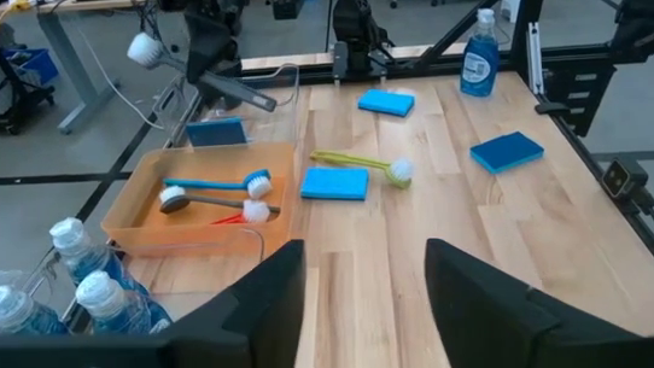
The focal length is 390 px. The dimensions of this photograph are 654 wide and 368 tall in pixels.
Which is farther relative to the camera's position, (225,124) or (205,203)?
(225,124)

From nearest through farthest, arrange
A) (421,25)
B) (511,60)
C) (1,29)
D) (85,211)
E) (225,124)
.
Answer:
(225,124), (511,60), (85,211), (1,29), (421,25)

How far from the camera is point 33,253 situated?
71.21 inches

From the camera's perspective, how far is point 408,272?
504 millimetres

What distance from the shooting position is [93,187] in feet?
7.051

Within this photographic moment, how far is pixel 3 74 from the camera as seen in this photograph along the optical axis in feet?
8.492

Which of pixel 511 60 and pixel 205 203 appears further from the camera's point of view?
pixel 511 60

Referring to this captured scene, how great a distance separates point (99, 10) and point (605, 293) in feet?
9.002

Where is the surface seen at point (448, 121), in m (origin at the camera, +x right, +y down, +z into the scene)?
(0.238, -0.123, 0.765)

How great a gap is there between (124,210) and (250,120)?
1.112ft

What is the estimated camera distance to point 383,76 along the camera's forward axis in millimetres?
908

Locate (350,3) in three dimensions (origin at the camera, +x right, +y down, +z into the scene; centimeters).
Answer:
(4.8, -37.0, 80.3)

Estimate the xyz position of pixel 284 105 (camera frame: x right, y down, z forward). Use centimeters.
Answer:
(-9.5, -17.4, 87.2)

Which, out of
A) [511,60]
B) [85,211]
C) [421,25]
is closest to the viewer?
[511,60]

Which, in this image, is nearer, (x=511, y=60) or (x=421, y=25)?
(x=511, y=60)

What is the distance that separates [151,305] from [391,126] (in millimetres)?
539

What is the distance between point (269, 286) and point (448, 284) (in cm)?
4.0

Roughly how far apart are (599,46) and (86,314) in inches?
44.73

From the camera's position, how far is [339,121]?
803 millimetres

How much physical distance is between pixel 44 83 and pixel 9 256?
69.87 inches

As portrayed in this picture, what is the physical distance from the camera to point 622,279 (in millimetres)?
464

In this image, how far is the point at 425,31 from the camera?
3286mm

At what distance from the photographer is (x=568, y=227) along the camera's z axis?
0.534 metres
